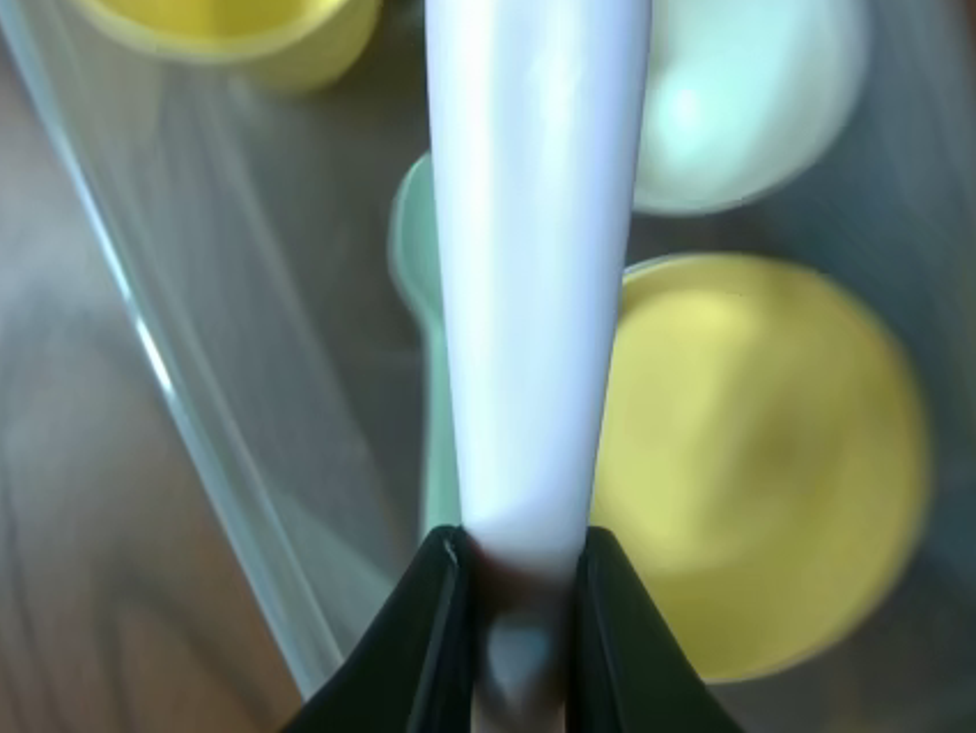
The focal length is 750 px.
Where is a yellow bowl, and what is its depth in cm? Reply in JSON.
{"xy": [729, 338], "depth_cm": 24.2}
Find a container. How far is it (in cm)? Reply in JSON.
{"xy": [237, 182], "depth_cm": 24.9}
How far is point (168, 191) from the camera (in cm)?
24.7
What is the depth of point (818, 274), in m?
0.27
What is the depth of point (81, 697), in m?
0.26
